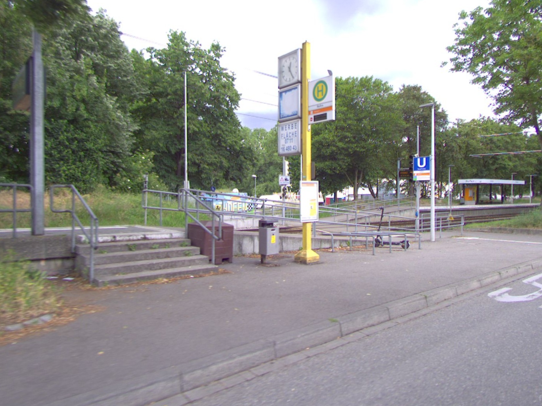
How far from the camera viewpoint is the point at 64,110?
17843 mm

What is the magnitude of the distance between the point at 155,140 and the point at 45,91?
17.4 m

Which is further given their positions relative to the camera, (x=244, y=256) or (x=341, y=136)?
(x=341, y=136)

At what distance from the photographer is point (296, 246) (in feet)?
35.3

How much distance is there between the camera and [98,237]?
23.8 feet

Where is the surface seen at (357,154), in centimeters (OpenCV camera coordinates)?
(717, -387, 3239)

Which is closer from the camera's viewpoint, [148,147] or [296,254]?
[296,254]

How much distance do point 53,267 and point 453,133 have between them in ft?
154

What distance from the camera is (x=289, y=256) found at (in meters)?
9.45

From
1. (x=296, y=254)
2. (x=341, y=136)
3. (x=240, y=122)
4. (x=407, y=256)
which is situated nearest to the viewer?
(x=296, y=254)

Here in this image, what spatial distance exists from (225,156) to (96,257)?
2228 centimetres

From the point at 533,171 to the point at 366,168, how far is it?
131 feet

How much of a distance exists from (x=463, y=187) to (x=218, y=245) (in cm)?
4929

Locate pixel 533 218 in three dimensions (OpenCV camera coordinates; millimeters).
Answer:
(12425, 688, 18716)

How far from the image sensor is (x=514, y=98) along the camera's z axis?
17.7 m

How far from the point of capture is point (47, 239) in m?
6.68

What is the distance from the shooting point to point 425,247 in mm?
11964

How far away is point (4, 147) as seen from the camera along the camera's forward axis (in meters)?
18.1

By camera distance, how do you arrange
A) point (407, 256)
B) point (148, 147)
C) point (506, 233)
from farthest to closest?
point (148, 147)
point (506, 233)
point (407, 256)

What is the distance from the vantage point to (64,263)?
6950mm

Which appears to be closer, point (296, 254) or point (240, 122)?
point (296, 254)

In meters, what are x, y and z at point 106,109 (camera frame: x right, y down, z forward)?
(-8.28, -4.52, 19.30)

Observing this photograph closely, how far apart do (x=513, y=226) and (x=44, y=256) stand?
1998 cm
